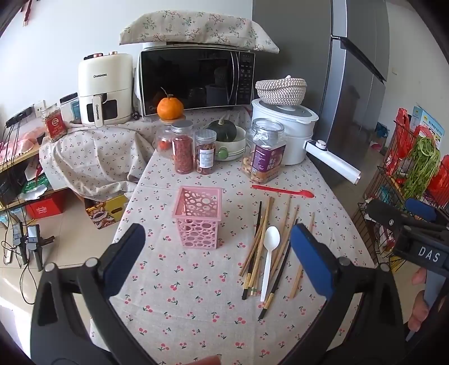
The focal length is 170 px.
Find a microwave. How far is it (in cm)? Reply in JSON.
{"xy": [203, 75], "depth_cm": 55.8}
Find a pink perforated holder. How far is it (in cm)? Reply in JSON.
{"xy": [198, 228], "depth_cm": 27.7}
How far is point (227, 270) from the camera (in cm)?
27.9
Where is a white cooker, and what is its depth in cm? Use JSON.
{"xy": [298, 121], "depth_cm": 42.8}
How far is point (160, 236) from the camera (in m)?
0.330
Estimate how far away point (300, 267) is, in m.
0.274
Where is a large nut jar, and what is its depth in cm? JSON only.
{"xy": [265, 138], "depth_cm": 41.0}
